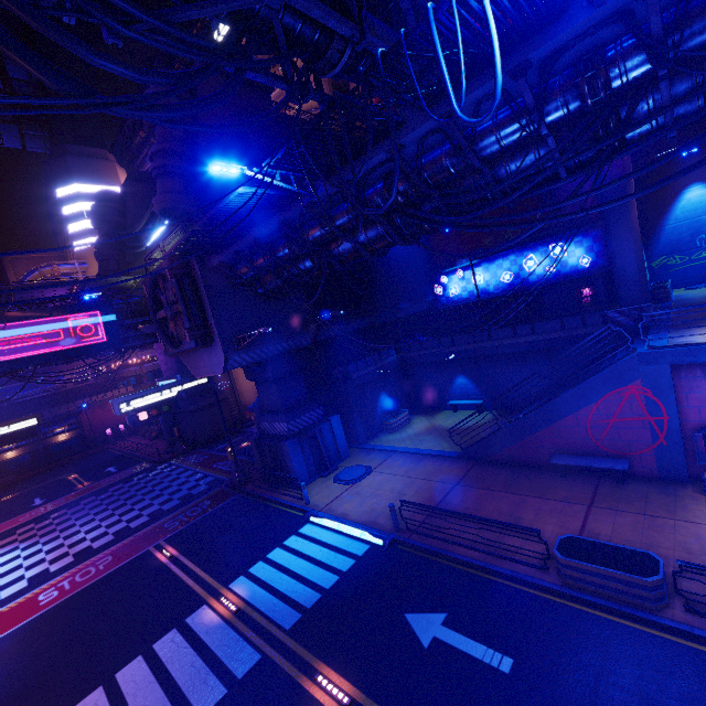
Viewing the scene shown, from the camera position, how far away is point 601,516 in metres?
11.4

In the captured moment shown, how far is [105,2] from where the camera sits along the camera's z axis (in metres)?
5.87

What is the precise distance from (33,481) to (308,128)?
48.8m

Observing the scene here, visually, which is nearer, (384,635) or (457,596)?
(384,635)

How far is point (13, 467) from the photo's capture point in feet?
139

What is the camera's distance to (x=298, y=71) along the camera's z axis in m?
8.88

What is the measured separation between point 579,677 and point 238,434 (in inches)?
1269

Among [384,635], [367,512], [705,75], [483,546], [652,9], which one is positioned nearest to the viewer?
[652,9]

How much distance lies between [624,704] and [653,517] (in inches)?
234

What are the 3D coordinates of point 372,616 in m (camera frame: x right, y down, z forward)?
(0.56, 7.58, 10.17)

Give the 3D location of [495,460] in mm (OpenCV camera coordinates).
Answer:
(6677, 5027, 16500)

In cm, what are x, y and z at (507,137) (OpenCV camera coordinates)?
(358, -498, 815)

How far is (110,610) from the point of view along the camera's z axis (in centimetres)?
1341

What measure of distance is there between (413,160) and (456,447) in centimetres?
1427

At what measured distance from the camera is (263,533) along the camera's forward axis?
16016 mm

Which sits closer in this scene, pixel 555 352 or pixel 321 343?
pixel 555 352

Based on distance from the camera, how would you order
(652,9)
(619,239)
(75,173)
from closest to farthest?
(652,9) < (619,239) < (75,173)

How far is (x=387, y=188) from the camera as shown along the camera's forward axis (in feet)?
33.9

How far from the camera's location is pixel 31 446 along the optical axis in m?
43.0

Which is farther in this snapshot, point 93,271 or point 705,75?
point 93,271

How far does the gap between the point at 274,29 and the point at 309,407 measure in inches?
660

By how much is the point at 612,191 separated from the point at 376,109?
851 inches

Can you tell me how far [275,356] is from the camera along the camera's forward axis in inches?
760
